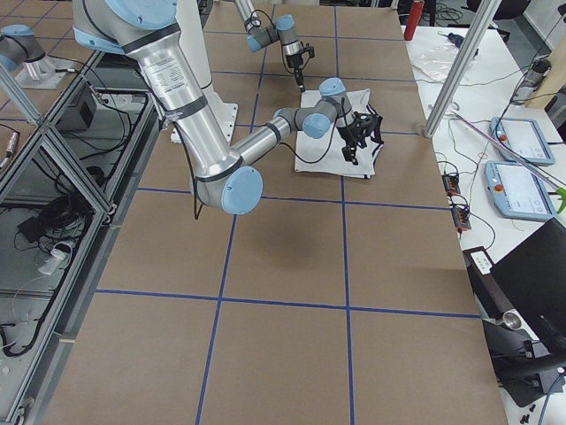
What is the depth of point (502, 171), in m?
1.432
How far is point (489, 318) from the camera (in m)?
1.085
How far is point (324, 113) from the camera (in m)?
0.984
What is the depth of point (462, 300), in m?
1.021
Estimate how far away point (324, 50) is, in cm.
185.6
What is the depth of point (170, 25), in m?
0.588
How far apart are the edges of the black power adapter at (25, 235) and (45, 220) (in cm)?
14.5
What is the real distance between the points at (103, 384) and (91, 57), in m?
1.773
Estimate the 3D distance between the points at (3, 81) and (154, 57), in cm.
119.1
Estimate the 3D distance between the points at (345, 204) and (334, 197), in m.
0.050
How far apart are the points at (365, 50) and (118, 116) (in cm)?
192.3
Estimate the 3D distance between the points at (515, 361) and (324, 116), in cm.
92.9
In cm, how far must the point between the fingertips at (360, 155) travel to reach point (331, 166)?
13.7
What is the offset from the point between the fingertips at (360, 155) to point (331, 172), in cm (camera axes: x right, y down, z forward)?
-9.8, 5.5, 8.1
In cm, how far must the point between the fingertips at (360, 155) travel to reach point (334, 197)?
18.3
